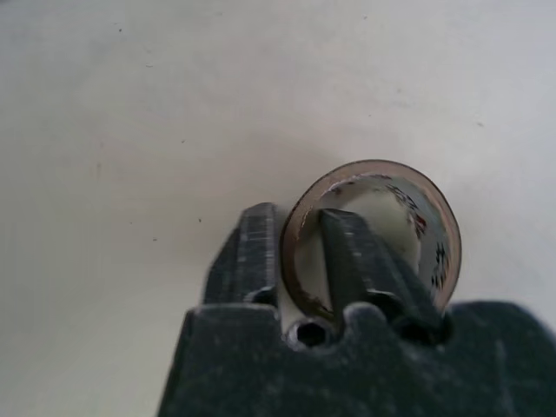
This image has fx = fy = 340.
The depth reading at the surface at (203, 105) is 0.12 m.
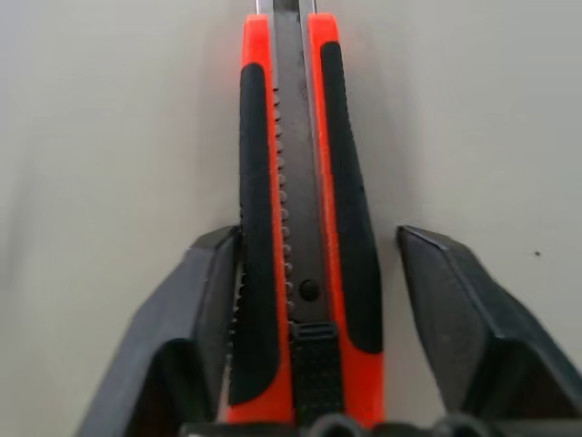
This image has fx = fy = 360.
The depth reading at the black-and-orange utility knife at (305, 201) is 0.10 m.
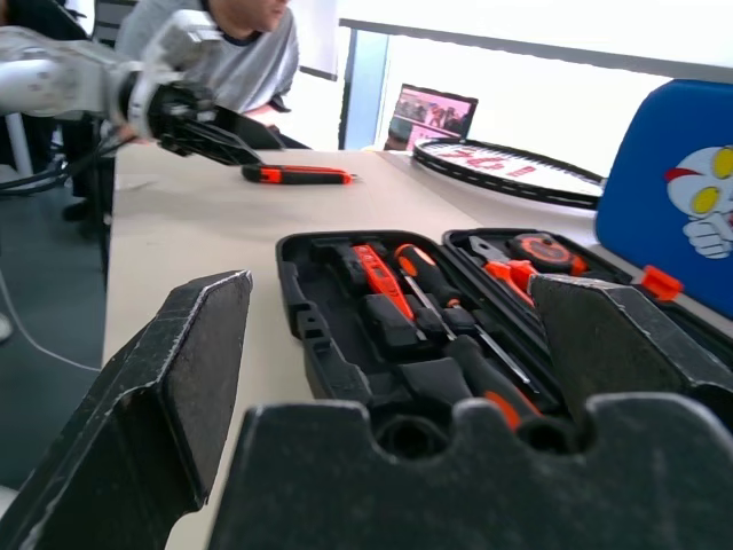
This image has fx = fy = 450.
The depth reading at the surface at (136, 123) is 0.40 m.
